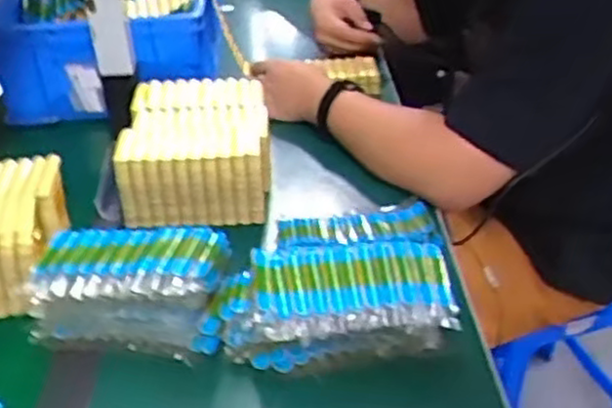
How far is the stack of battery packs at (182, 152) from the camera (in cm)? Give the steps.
Opposite edges: (112, 155), (269, 154)
Real size ~ 18.9 cm
Apparent size = sqrt((269 - 112)**2 + (155 - 154)**2) = 157 px
Focal length ~ 740 px
Distance = focal length * real size / apparent size = 740 * 18.9 / 157 = 89.1 cm
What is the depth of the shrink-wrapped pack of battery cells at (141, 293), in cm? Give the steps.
Opposite edges: (27, 285), (220, 285)
Real size ~ 17.8 cm
Apparent size = 220 - 27 = 193 px
Distance = focal length * real size / apparent size = 740 * 17.8 / 193 = 68.2 cm
